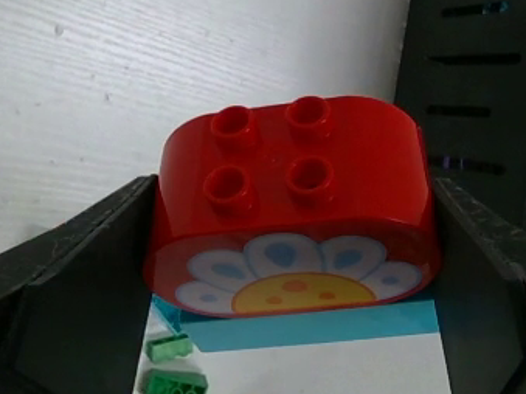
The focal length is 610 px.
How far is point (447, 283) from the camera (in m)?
0.122
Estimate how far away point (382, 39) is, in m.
0.425
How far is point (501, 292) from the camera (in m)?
0.086
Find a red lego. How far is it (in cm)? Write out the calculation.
Pixel: (292, 194)
Opposite edges: (156, 218), (429, 192)
Size in the image = sqrt((429 - 156)^2 + (218 - 192)^2) = 274 px
Physical size ≈ 5.6 cm
Depth = focal length * physical size / size in the image = 610 * 5.6 / 274 = 12.5 cm
